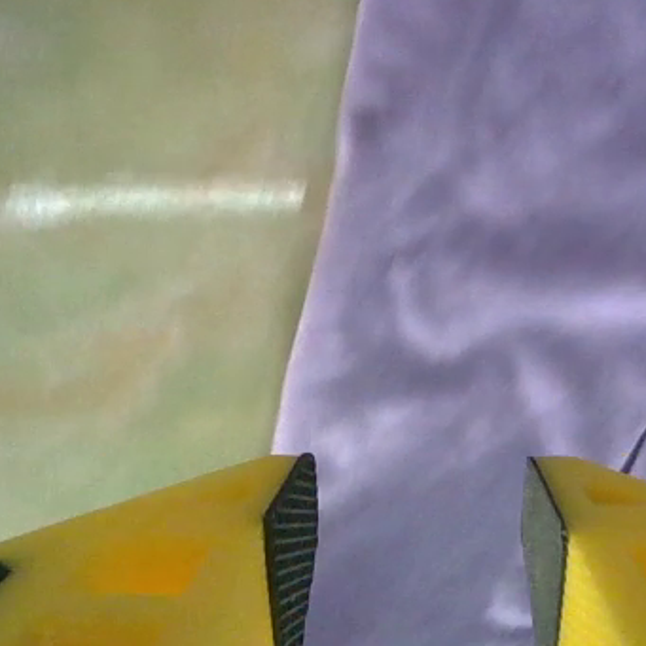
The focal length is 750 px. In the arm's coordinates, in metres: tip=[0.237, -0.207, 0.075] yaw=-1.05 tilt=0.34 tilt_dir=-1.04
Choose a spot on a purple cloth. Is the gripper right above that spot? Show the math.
Purple cloth: pixel (618, 139)
Spot straight below the gripper: (314, 217)
Error right in the image: about 0.068 m
Error up in the image: about 0.008 m
Image right, in the arm's axes = (cos(yaw), sin(yaw)) = (cos(-1.05), sin(-1.05)) = (0.498, -0.867)
Image up, in the arm's axes = (-sin(yaw), cos(yaw)) = (0.867, 0.498)
Move = error right * image right + error up * image up = 0.068 * (0.498, -0.867) + 0.008 * (0.867, 0.498) = (0.041, -0.055) m
New position = tip + move = (0.237, -0.207) + (0.041, -0.055) = (0.278, -0.262) m
Distance to move = sqrt(0.041^2 + (-0.055)^2) = 0.069 m
Lined up (within 0.02 m)? 0.069 >= 0.02, so no
